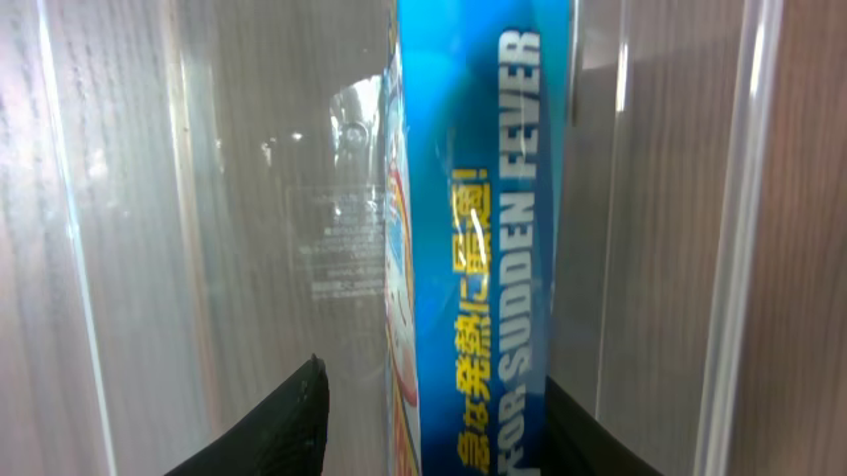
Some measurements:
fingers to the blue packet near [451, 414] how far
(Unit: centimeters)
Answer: roughly 3.6 centimeters
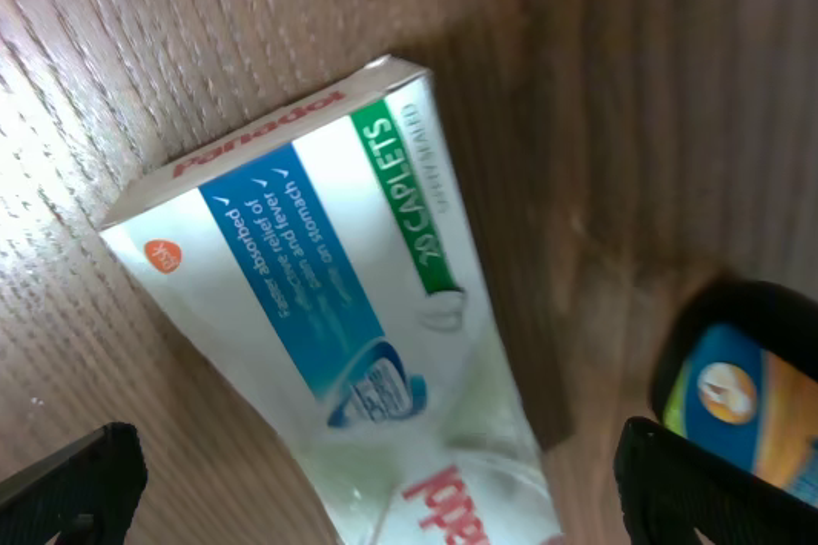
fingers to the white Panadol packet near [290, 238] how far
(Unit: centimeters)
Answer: roughly 4.6 centimeters
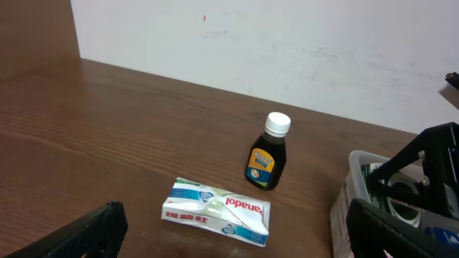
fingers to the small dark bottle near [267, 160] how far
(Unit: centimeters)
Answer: roughly 22.4 centimeters
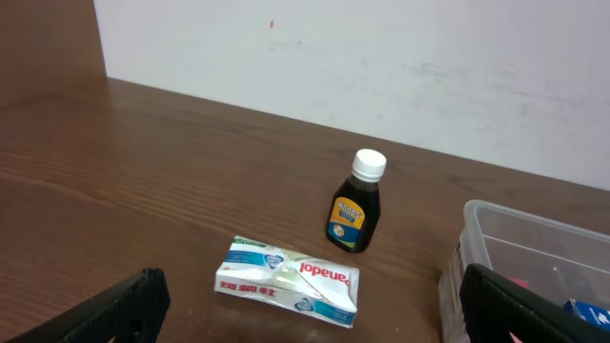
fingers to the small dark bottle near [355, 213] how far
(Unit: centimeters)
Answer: roughly 22.5 centimeters
